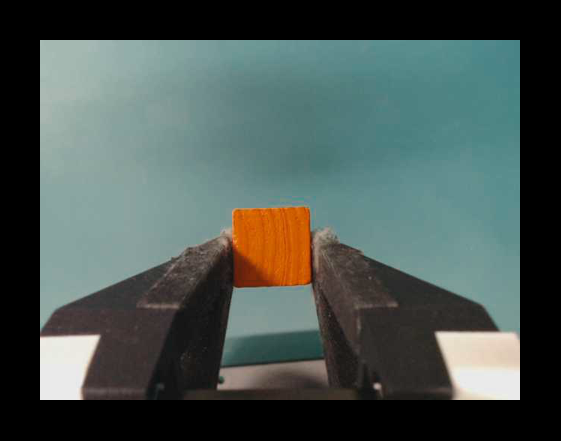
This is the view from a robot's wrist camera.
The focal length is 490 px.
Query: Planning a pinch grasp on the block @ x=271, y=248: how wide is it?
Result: about 0.9in
